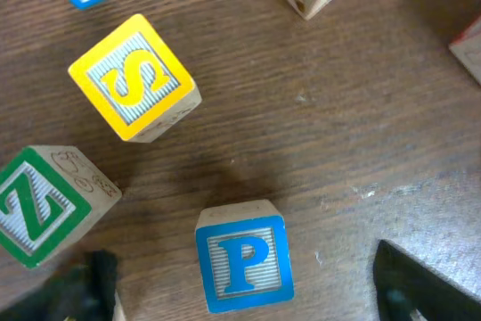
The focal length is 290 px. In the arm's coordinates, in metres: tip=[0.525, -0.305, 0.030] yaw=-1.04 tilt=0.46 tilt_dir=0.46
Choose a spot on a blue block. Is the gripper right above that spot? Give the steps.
Blue block: at (244, 245)
Where the gripper would land: (232, 261)
Gap right in the picture ≈ 0.004 m
Gap up in the picture ≈ 0.006 m
Picture right, in the arm's axes = (cos(yaw), sin(yaw)) = (cos(-1.04), sin(-1.04)) = (0.506, -0.862)
Picture up, in the arm's axes = (-sin(yaw), cos(yaw)) = (0.862, 0.506)
Move = gap right × picture right + gap up × picture up = 0.004 × (0.506, -0.862) + 0.006 × (0.862, 0.506) = (0.007, 0.000) m
New position = tip + move = (0.525, -0.305) + (0.007, 0.000) = (0.532, -0.305) m
Length of the move = √(0.007² + 0.000²) = 0.007 m
Lined up (within 0.02 m)? 0.007 < 0.02, so yes
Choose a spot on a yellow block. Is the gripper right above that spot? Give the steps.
Yellow block: at (131, 76)
Where the gripper would land: (232, 261)
Gap right in the picture ≈ -0.034 m
Gap up in the picture ≈ 0.062 m
Picture right, in the arm's axes = (cos(yaw), sin(yaw)) = (cos(-1.04), sin(-1.04)) = (0.506, -0.862)
Picture up, in the arm's axes = (-sin(yaw), cos(yaw)) = (0.862, 0.506)
Move = gap right × picture right + gap up × picture up = -0.034 × (0.506, -0.862) + 0.062 × (0.862, 0.506) = (0.036, 0.061) m
New position = tip + move = (0.525, -0.305) + (0.036, 0.061) = (0.561, -0.244) m
Length of the move = √(0.036² + 0.061²) = 0.071 m
Lined up (within 0.02 m)? 0.071 ≥ 0.02, so no
